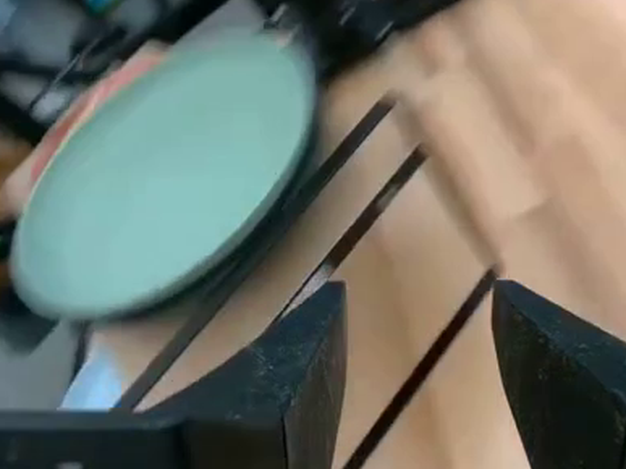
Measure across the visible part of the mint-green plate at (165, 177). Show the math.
Actual size ≈ 19.9 cm
Edge pixels: (35, 309), (296, 49)
Apparent size = √((296 − 35)² + (309 − 49)²) = 368 px
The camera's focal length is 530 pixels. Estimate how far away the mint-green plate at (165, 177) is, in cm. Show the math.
Distance = focal length × actual size ÷ apparent size = 530 × 19.9 ÷ 368 = 28.7 cm
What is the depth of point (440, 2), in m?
0.61
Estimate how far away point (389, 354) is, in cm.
38.7
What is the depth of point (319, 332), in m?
0.08
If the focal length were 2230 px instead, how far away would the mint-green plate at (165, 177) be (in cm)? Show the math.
Distance = focal length × actual size ÷ apparent size = 2230 × 19.9 ÷ 368 = 120.6 cm
